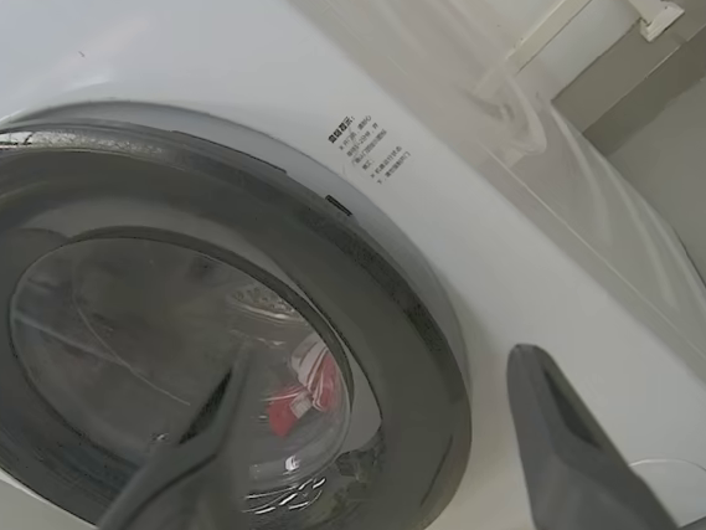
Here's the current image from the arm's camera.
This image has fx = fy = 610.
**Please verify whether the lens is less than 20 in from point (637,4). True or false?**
false

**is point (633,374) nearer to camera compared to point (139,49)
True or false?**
false

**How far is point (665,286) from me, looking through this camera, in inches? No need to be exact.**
approx. 20 in

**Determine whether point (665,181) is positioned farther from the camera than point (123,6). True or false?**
true

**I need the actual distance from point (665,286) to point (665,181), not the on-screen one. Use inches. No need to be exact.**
approx. 17 in

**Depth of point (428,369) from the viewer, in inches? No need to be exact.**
approx. 15 in

